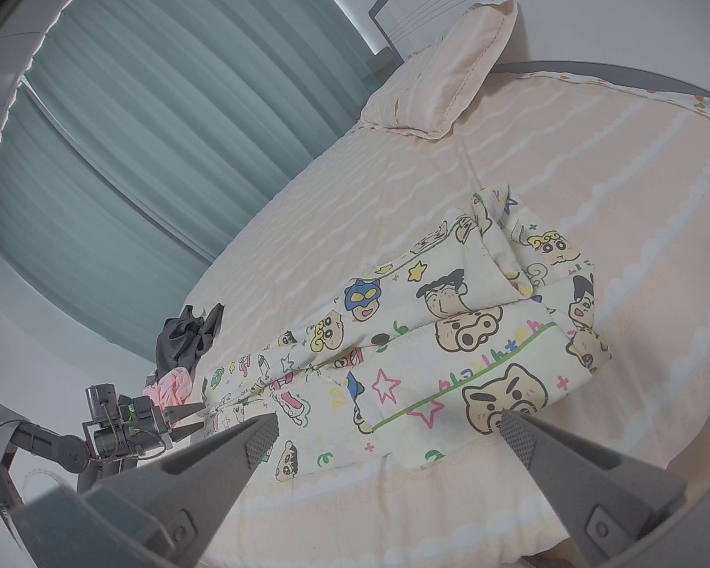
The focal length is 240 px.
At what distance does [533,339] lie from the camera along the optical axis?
0.117m

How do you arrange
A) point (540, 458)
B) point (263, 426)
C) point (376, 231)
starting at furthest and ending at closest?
point (376, 231)
point (263, 426)
point (540, 458)

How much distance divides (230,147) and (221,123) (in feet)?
0.527

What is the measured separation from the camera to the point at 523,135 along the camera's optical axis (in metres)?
0.271

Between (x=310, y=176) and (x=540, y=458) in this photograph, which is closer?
(x=540, y=458)

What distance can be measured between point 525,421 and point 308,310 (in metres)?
0.314

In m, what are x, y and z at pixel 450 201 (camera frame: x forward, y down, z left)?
(0.284, -0.109, -0.122)

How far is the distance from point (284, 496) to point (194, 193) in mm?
1748

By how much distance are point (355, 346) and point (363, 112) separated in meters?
0.986

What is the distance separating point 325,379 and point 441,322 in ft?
0.448

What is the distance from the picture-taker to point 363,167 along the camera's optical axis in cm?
57.3

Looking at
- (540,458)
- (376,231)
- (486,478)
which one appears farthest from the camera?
(376,231)

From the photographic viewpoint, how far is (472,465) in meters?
0.121

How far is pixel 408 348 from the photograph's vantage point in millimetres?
169

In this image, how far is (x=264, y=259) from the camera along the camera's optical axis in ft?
2.154

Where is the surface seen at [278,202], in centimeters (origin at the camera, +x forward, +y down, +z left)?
(106.0, -37.5, 35.5)

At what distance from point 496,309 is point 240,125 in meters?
1.661

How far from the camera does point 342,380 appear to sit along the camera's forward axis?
21.6 centimetres

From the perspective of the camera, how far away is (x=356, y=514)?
0.143 metres

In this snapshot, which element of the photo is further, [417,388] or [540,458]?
[417,388]

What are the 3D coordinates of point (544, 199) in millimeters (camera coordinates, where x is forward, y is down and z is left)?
(196, -93, -197)

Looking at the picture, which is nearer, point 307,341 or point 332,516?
point 332,516

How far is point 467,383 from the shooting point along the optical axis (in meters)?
0.135
